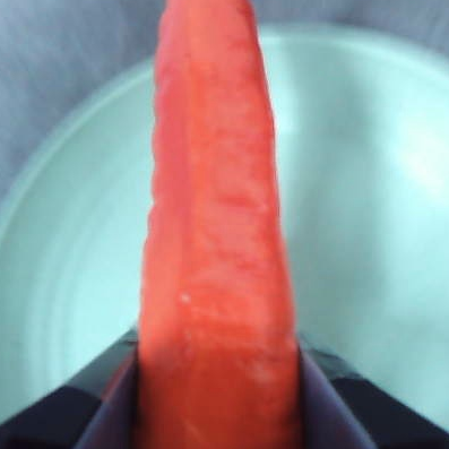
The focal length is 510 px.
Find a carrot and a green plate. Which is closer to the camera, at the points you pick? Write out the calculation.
Carrot: pixel (217, 344), depth ≈ 9.9 cm
Green plate: pixel (426, 197), depth ≈ 17.8 cm
Depths: 9.9 < 17.8
Answer: carrot
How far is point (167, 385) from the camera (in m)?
0.10
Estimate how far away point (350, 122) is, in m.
0.20
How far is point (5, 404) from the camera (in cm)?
20.1
